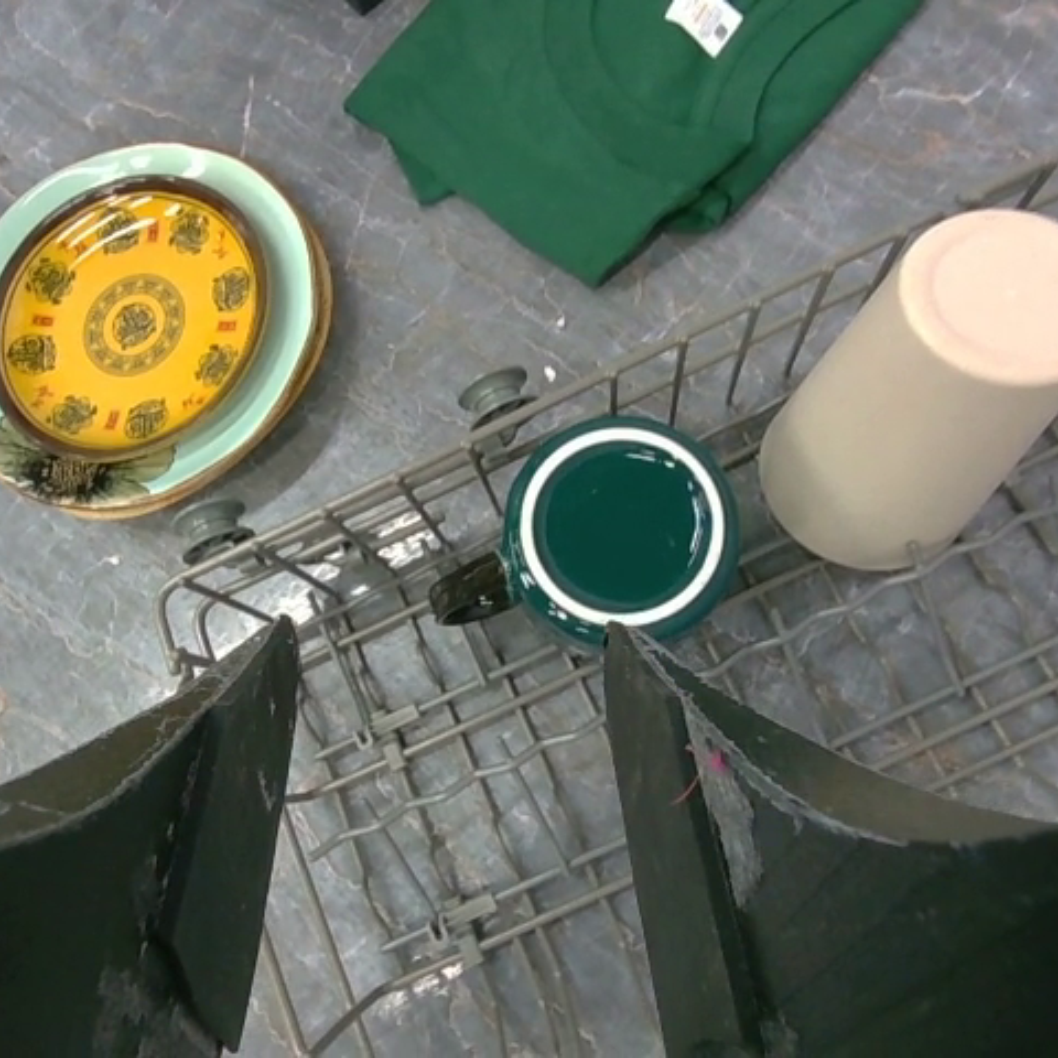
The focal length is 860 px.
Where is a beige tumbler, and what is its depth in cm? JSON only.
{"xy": [997, 314], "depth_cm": 24.2}
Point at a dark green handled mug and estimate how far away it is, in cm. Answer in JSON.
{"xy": [620, 516], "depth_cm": 29.8}
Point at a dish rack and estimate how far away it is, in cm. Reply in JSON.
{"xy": [452, 909], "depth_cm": 35.5}
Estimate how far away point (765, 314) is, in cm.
40.3
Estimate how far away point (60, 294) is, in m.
0.441
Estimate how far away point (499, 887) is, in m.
0.363
